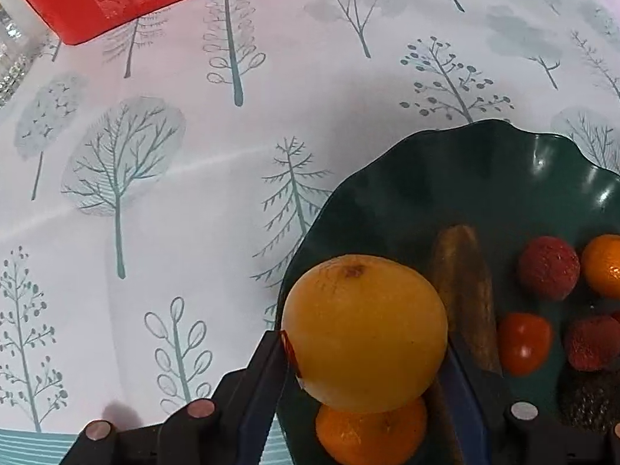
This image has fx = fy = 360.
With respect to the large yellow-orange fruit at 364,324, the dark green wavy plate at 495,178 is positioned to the right in the frame.
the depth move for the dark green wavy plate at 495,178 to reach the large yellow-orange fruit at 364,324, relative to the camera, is closer
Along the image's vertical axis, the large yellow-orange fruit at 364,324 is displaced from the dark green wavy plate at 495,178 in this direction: down.
